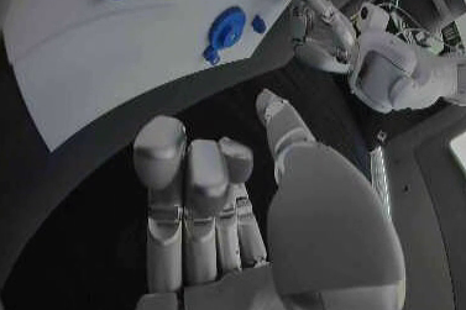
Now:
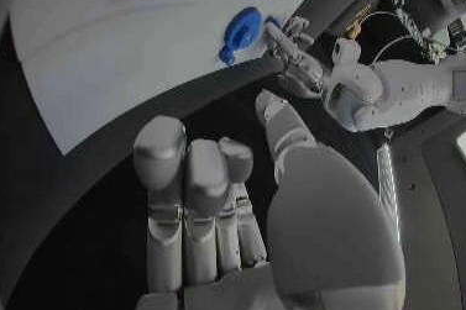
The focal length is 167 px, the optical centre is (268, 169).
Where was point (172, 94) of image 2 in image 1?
[158, 93]
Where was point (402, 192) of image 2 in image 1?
[395, 193]
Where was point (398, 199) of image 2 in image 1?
[391, 200]
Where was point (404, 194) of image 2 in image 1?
[397, 196]
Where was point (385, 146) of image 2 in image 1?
[378, 148]
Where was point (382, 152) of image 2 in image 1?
[375, 154]
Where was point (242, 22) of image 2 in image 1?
[226, 22]
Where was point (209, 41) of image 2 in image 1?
[193, 40]
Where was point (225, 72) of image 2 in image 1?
[211, 71]
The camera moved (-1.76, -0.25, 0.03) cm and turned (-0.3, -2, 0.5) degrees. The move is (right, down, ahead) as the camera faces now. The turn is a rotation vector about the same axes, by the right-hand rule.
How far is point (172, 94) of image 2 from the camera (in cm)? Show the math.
Same point in image 1: (158, 93)
Lens distortion: too large to triangulate
Depth by eye ≈ 22.8 cm
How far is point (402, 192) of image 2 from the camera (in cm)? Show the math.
Same point in image 1: (395, 193)
Lens distortion: too large to triangulate
Depth by eye ≈ 166.7 cm
